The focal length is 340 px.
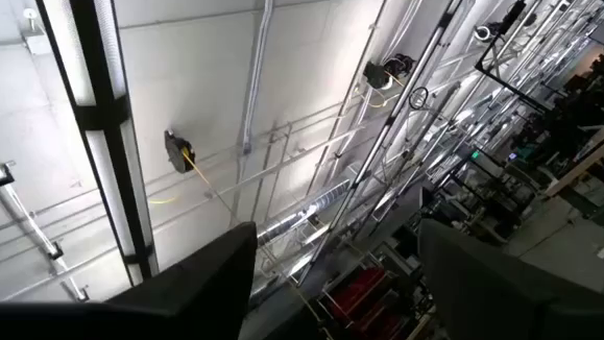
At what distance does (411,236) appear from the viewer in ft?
14.763

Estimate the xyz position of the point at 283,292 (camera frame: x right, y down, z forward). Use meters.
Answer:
(-0.245, 1.615, 4.410)

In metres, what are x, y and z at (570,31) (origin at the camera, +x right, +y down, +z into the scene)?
(2.754, -1.419, 3.465)

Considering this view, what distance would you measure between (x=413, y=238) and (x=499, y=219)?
1.218 m

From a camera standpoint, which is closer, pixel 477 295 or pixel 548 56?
pixel 477 295

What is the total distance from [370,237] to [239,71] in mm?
3304

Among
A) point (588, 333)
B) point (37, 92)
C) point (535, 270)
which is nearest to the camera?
point (588, 333)

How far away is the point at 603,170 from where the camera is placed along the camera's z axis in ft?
7.785

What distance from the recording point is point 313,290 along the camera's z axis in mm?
4442

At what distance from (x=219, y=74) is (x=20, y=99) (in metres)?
0.933

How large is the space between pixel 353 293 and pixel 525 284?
14.985 feet

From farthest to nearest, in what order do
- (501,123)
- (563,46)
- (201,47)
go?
(501,123), (563,46), (201,47)

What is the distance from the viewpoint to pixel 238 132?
7.997 ft

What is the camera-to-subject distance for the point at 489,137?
425.2cm

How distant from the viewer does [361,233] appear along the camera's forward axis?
15.465 feet

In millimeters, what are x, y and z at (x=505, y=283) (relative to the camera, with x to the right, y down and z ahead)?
(40, 22, 65)

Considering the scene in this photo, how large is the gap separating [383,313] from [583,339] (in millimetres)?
4600

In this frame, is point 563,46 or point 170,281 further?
point 563,46

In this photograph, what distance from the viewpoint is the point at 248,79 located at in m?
2.135

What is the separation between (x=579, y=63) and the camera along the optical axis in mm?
3499

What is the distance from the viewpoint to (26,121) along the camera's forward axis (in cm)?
144.1

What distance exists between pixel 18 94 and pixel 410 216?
4.352 m

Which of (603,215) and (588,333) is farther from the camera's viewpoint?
(603,215)
